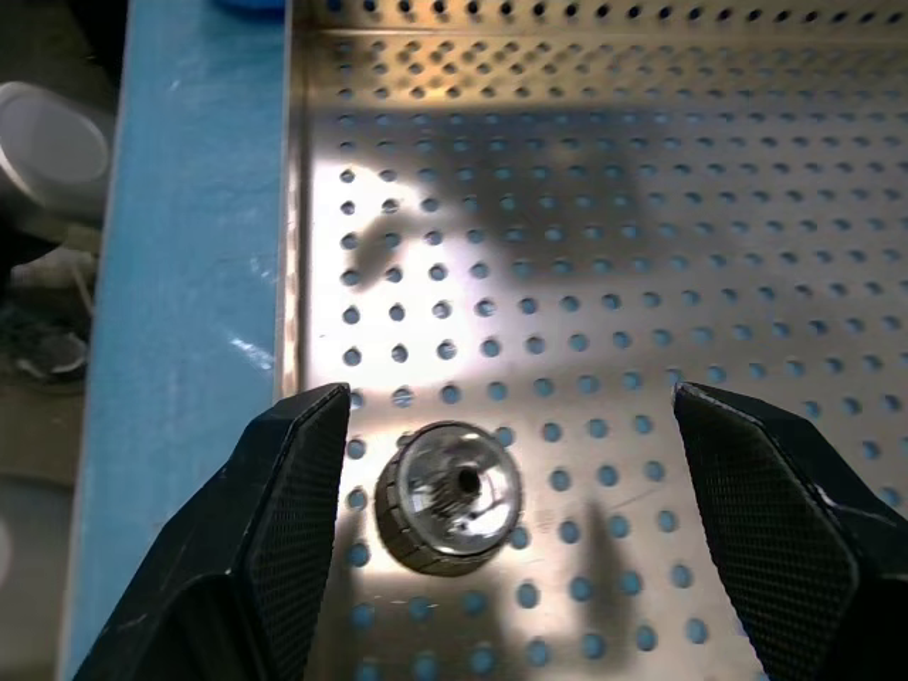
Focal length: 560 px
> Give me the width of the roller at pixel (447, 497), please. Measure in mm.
Something like 33 mm.
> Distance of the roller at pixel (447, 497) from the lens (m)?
I'd say 0.130 m.
